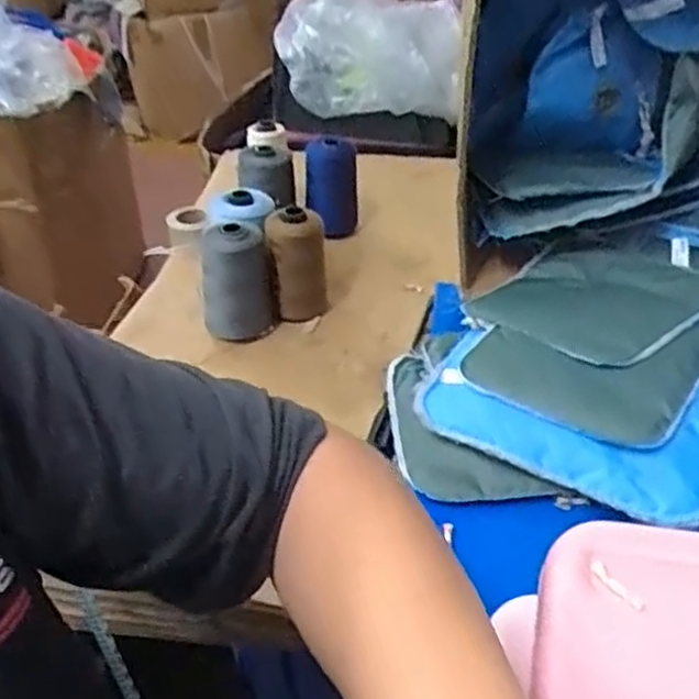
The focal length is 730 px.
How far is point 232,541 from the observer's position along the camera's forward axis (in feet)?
1.056

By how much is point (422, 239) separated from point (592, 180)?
0.991ft

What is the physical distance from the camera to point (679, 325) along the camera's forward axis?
2.176ft

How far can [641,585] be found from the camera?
35.0cm

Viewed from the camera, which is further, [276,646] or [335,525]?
[276,646]

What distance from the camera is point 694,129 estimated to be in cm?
74.0

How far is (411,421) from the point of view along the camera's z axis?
1.965 feet

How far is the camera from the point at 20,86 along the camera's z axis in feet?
4.681

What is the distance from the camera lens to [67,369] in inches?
11.40

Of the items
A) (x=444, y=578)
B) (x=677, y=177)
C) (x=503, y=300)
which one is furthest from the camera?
(x=677, y=177)

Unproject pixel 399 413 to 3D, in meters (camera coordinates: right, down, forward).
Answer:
(0.042, 0.054, 0.613)

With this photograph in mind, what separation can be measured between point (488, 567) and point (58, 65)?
131.4 centimetres

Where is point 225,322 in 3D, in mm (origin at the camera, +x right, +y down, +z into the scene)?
(-124, -27, 736)

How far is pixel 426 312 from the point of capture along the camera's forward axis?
0.785 metres

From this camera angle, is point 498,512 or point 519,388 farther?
point 519,388

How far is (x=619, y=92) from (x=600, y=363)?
1.137 ft

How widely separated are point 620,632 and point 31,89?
1.469 meters

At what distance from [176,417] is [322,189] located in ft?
2.004

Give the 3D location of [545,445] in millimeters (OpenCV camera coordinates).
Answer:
(149, 73, 556)

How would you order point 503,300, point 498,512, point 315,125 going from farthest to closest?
point 315,125 > point 503,300 > point 498,512

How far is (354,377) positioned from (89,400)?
430 millimetres

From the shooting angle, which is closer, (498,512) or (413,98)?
(498,512)

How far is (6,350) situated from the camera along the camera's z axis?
0.871 ft
